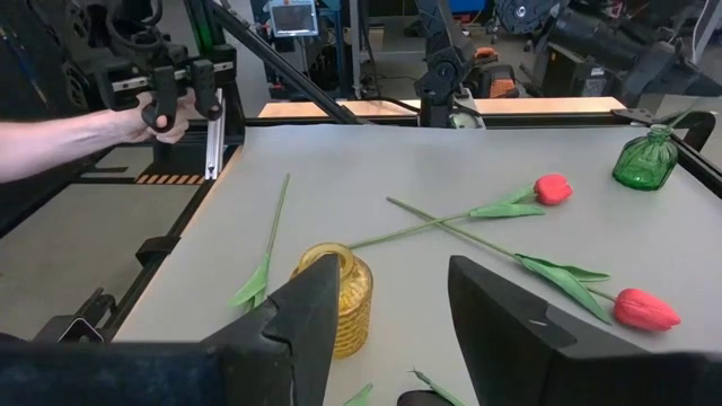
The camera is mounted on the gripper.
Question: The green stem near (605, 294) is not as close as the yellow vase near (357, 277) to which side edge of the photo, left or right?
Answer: Left.

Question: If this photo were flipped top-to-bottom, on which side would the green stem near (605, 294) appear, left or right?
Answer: Right.

